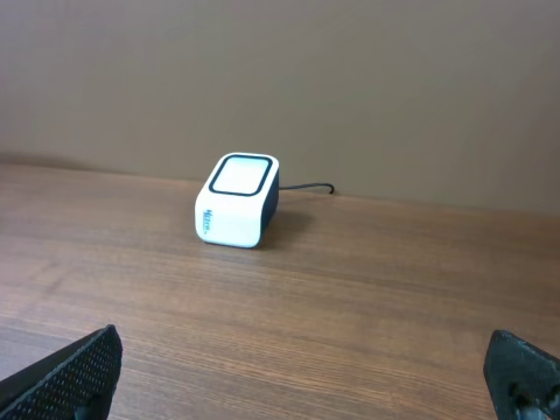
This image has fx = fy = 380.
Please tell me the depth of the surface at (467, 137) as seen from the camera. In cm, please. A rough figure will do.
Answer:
Estimated at 54 centimetres.
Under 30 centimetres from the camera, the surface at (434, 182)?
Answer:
no
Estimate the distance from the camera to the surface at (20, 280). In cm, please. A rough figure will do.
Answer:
The depth is 44 centimetres.
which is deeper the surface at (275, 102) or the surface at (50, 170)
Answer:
The surface at (50, 170) is farther.
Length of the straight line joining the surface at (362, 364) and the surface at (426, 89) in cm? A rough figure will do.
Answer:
Close to 40 centimetres.
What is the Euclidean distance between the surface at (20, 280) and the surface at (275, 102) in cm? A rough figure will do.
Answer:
Straight line: 41 centimetres.
